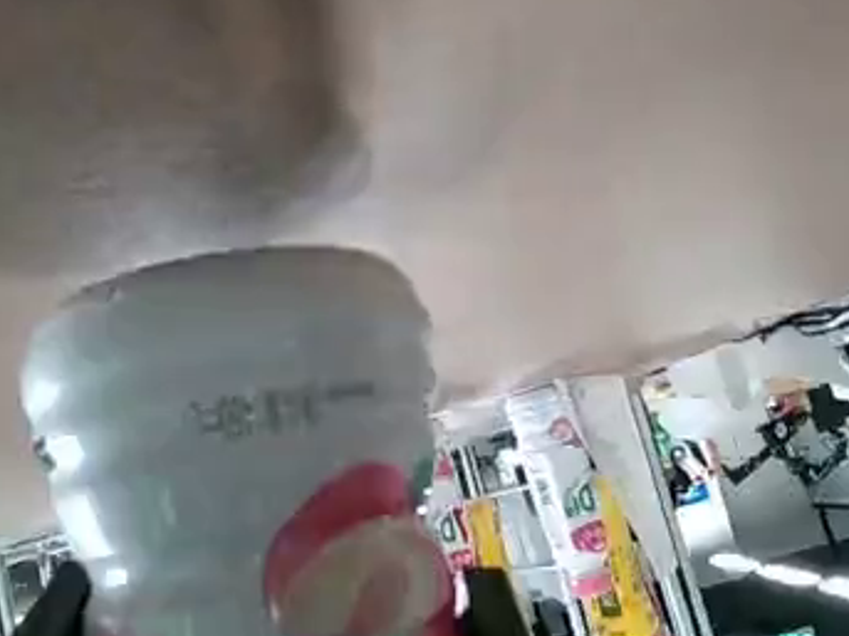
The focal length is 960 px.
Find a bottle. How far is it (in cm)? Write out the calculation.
Location: (226, 402)
Opposite edges: (95, 582), (438, 549)
Size in the image = √((438 - 95)² + (582 - 549)²) = 345 px
Physical size ≈ 4.2 cm
Distance from the camera = focal length × physical size / size in the image = 960 × 4.2 / 345 = 11.7 cm
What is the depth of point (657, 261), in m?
0.317
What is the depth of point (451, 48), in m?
0.113
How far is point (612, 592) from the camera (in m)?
0.912
